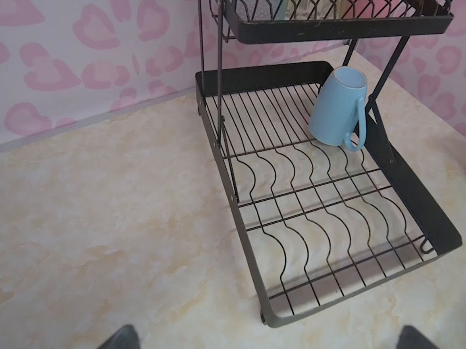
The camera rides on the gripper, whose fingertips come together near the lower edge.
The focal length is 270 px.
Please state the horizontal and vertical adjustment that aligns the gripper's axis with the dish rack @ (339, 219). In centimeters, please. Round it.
Move 11 centimetres to the right and 14 centimetres down.

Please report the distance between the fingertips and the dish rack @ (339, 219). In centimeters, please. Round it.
33 centimetres in a straight line.

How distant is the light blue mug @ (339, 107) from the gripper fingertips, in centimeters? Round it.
40 centimetres, roughly.

